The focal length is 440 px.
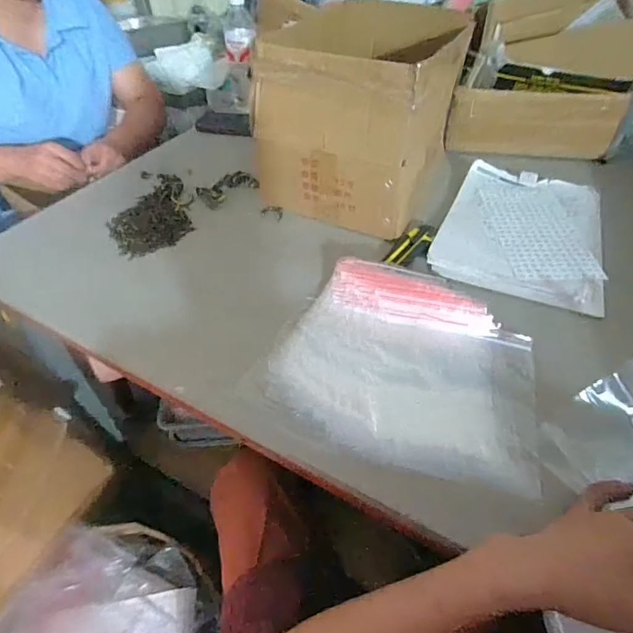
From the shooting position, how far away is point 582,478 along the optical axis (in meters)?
0.420

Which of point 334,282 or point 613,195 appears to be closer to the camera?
point 334,282

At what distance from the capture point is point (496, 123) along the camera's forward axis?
830mm

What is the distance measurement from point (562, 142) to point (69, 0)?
1.005 metres

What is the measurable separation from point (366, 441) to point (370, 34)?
733 millimetres

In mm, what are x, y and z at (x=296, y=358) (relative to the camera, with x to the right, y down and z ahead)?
(-23, 50, 519)

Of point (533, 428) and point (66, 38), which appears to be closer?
point (533, 428)

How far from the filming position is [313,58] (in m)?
0.583

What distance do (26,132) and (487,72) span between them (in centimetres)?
90.4

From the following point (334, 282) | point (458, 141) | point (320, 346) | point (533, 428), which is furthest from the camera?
point (458, 141)

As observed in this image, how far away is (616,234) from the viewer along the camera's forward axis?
0.970m

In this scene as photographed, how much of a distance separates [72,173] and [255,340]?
52.8cm

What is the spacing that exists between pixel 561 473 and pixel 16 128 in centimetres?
109.3

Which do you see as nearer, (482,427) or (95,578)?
(482,427)

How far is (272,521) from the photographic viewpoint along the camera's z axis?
21.84 inches

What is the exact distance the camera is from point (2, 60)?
82.7 centimetres

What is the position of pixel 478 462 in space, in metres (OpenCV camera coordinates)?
(0.161, 0.145, 0.435)

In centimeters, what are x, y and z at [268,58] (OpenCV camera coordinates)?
(-6.6, -35.7, 60.8)

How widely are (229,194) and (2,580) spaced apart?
74.9cm

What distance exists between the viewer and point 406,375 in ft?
1.622

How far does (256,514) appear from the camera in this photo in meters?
0.566

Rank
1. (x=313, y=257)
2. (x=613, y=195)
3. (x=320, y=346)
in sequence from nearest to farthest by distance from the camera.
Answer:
(x=320, y=346), (x=313, y=257), (x=613, y=195)

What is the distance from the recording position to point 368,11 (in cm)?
77.0
